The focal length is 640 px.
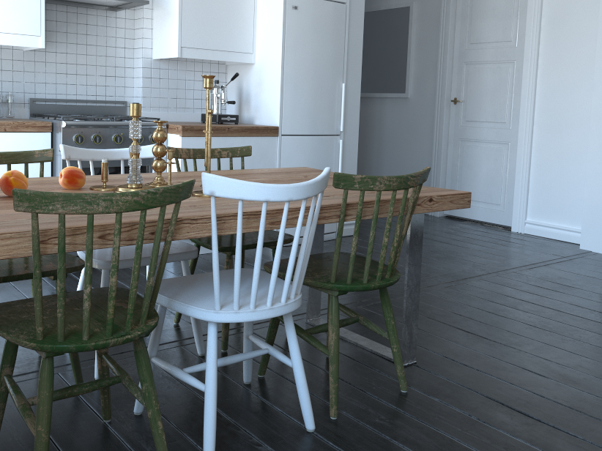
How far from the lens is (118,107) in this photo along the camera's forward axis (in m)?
4.62

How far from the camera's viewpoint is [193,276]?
220 centimetres

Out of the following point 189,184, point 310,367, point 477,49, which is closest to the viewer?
point 189,184

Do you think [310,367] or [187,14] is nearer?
[310,367]

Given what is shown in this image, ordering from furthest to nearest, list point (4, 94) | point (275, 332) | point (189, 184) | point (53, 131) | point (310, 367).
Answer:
point (4, 94) > point (53, 131) > point (310, 367) > point (275, 332) > point (189, 184)

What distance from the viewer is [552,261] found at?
4.65 meters

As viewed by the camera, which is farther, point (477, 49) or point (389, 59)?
point (389, 59)

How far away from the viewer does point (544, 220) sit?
18.1ft

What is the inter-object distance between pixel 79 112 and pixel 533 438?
11.7ft

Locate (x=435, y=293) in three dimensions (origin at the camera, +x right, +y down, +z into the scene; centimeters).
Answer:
(76, 38, 371)

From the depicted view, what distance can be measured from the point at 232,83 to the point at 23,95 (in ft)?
5.08

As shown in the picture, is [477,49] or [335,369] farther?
[477,49]

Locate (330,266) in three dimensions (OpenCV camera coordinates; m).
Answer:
(0.11, 0.15, 2.40)

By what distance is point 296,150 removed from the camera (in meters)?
4.67

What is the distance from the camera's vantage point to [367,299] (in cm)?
354

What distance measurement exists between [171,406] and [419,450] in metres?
0.82

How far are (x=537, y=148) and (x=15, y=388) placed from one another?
4781mm

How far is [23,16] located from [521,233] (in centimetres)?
425

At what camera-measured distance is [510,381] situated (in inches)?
101

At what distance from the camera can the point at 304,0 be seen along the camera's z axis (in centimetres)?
448

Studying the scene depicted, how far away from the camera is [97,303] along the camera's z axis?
6.10 feet

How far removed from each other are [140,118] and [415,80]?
3.27m

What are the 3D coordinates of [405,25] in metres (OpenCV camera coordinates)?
(1.06, -2.02, 6.44)
